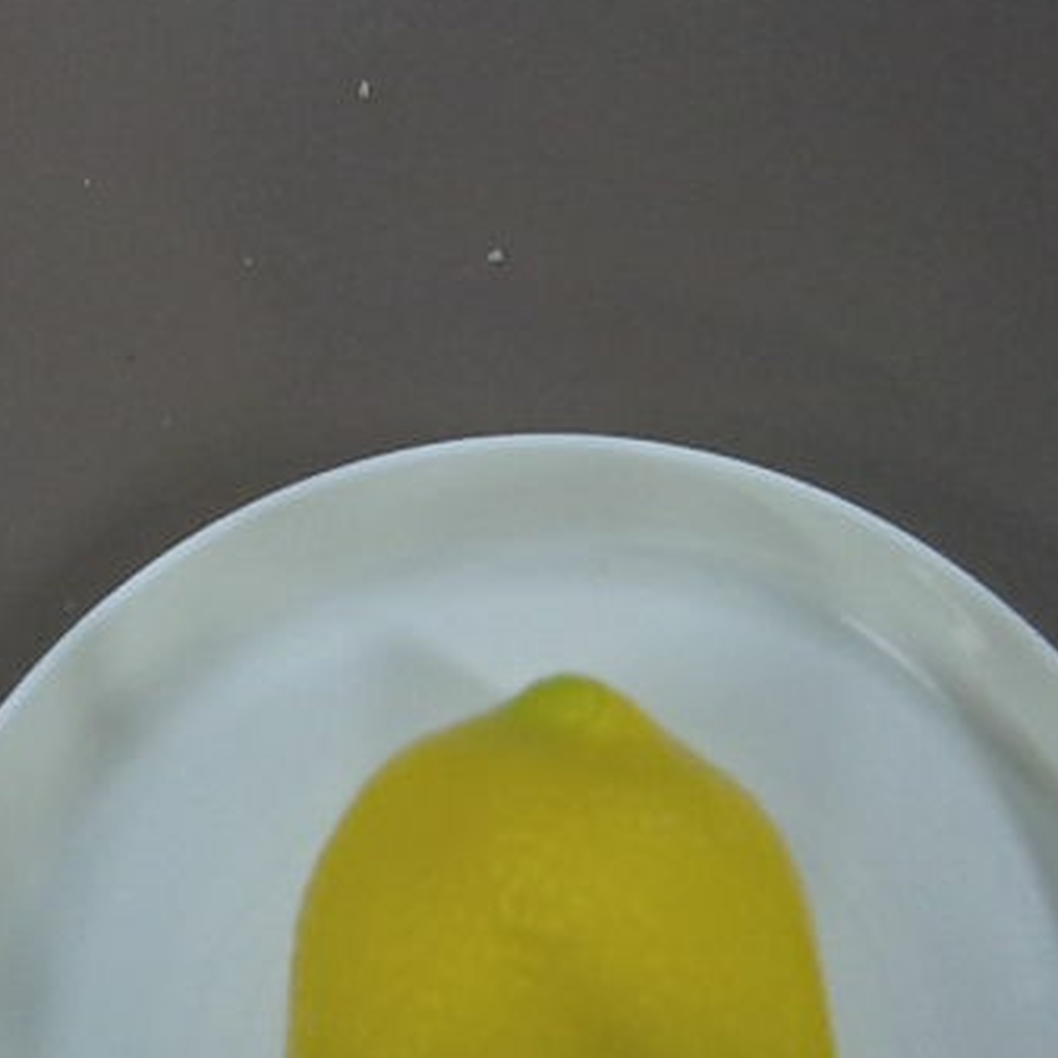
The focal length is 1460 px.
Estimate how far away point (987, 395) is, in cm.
21.9
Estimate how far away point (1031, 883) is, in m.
0.202
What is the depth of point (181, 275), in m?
0.222
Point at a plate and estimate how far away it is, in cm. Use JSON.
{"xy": [70, 996], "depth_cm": 20.1}
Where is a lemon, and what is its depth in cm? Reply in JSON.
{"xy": [552, 965], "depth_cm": 15.2}
